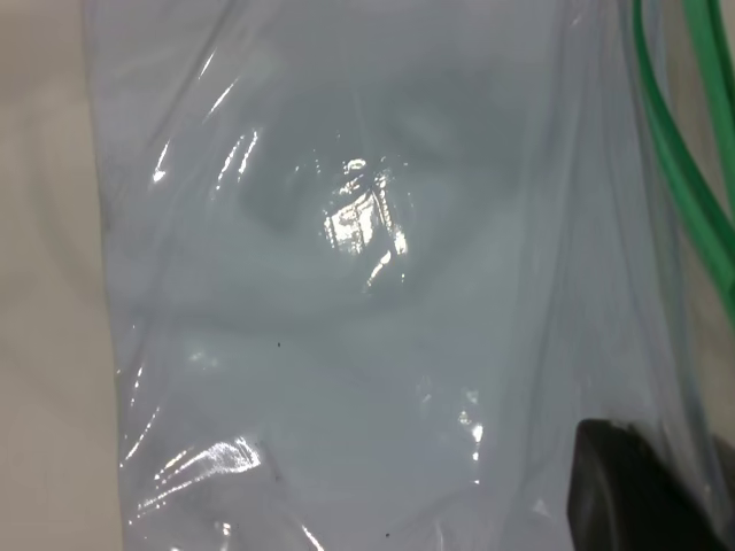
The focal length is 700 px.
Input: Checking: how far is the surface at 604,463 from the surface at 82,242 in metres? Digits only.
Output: 0.233
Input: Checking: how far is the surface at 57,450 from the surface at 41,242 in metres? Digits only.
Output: 0.086
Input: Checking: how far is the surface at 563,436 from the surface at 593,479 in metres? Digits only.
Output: 0.075
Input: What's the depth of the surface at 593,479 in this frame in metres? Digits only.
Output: 0.106
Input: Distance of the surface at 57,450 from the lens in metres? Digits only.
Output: 0.260
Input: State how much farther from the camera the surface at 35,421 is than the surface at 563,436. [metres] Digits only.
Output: 0.090
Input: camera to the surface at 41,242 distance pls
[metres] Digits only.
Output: 0.289
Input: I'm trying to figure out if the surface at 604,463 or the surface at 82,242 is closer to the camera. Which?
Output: surface at 604,463
